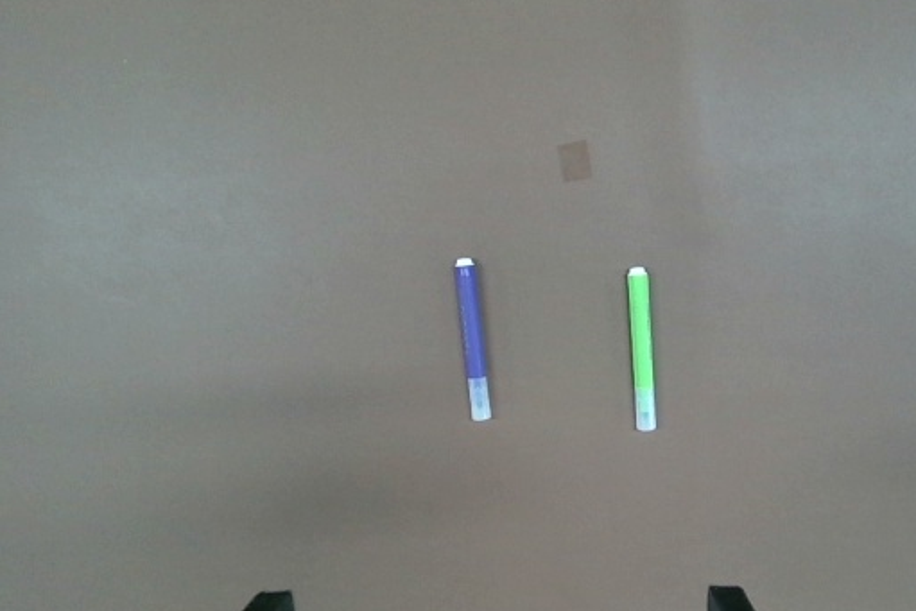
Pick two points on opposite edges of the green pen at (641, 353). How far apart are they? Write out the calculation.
True size ~ 13.3 cm
Edges: (637, 267), (646, 430)
Size in pixels = sqrt((646 - 637)**2 + (430 - 267)**2) = 163 px
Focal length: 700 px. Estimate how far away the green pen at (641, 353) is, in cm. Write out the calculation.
Depth = focal length * true size / size in pixels = 700 * 13.3 / 163 = 57.1 cm
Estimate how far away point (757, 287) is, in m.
0.56
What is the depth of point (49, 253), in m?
0.57
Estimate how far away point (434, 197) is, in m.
0.56
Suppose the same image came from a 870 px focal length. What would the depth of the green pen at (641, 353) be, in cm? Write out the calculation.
Depth = focal length * true size / size in pixels = 870 * 13.3 / 163 = 71.0 cm
